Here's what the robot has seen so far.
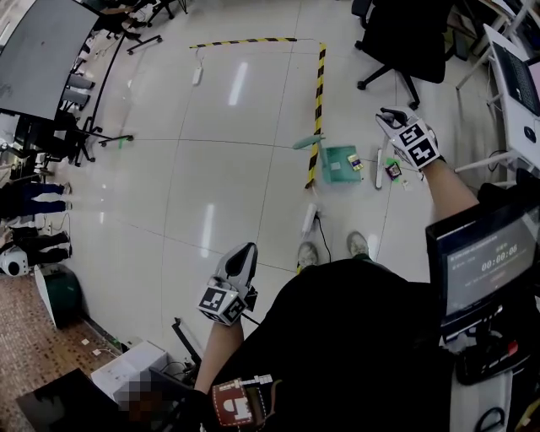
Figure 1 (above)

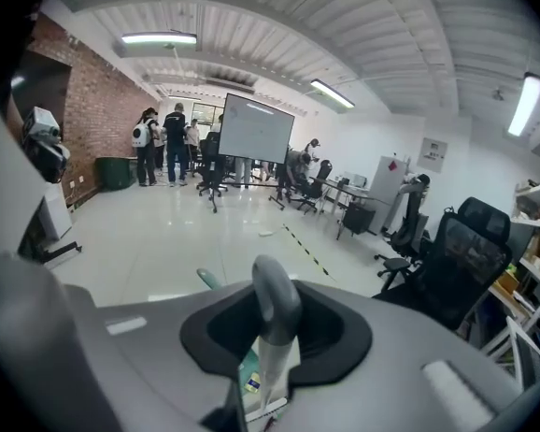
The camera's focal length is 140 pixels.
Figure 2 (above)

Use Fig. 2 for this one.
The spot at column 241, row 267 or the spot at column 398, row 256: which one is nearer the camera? the spot at column 241, row 267
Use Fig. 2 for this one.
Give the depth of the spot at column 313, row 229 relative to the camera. 2.23m
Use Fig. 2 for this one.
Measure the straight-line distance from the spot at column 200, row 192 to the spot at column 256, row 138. 1.47m
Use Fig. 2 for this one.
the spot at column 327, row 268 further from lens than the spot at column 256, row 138 no
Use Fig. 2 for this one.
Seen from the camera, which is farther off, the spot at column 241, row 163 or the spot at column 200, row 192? the spot at column 241, row 163
